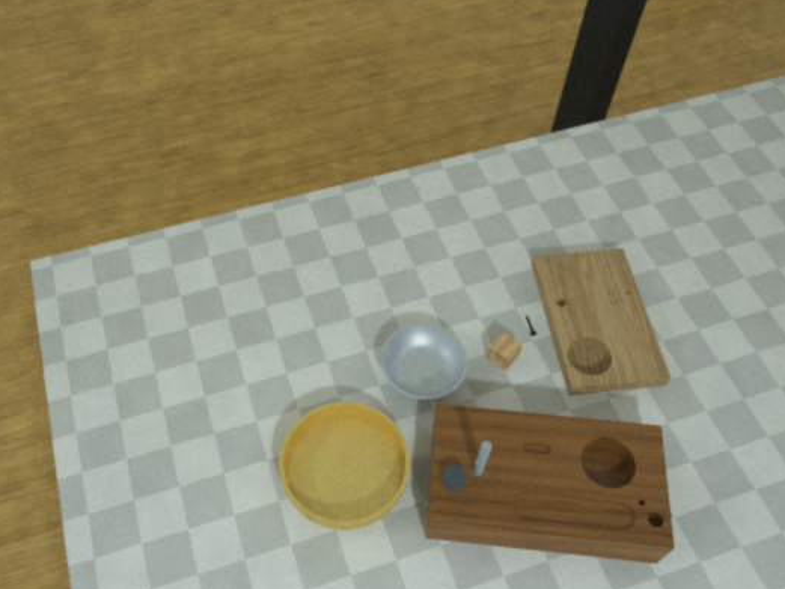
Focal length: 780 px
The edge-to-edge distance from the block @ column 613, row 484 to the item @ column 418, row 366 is 1.8 cm.
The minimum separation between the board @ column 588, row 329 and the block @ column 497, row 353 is 4.2 cm.
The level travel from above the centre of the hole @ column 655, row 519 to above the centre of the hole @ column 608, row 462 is 6.4 cm.
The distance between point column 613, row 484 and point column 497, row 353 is 17.5 cm.
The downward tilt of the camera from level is 56°.
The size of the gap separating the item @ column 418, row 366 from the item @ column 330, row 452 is 3.2 cm.
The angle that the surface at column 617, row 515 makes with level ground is 0°.
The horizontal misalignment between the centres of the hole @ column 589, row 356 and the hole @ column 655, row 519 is 19.0 cm.
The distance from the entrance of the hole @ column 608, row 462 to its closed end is 2.5 cm.
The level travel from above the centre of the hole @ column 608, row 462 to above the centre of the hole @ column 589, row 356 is 13.4 cm.
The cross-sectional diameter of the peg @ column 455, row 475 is 2.2 cm.
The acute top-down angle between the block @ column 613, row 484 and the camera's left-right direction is 5°.
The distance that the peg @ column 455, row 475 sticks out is 1.2 cm.
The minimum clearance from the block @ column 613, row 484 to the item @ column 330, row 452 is 2.1 cm.
